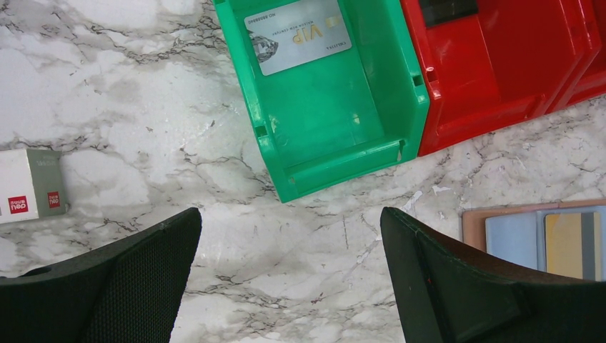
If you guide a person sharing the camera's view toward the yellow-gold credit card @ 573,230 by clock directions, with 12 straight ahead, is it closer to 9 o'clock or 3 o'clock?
3 o'clock.
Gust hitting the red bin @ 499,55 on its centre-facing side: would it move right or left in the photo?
Right.
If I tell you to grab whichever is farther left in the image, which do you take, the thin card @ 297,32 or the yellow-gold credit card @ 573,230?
The thin card.
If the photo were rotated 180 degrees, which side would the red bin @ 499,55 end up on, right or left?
Left.
